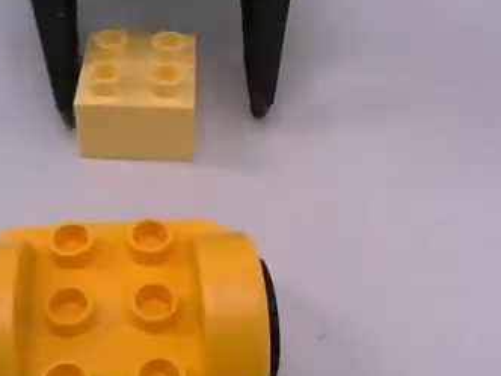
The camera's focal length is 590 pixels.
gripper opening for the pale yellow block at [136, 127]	3.2 centimetres
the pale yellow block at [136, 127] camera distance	16.3 centimetres
